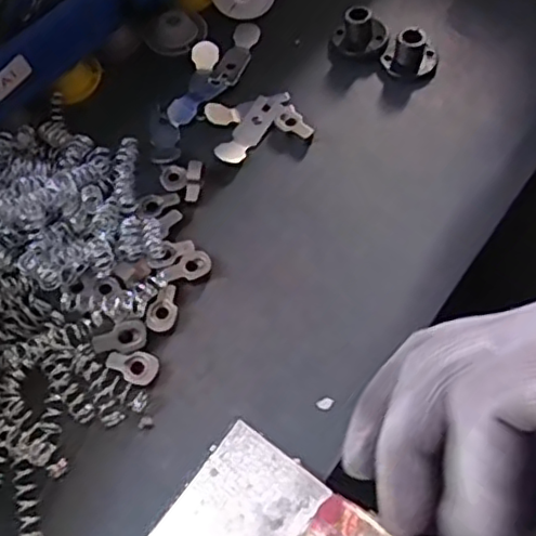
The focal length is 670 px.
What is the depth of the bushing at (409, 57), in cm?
49.1
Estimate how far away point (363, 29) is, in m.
0.49
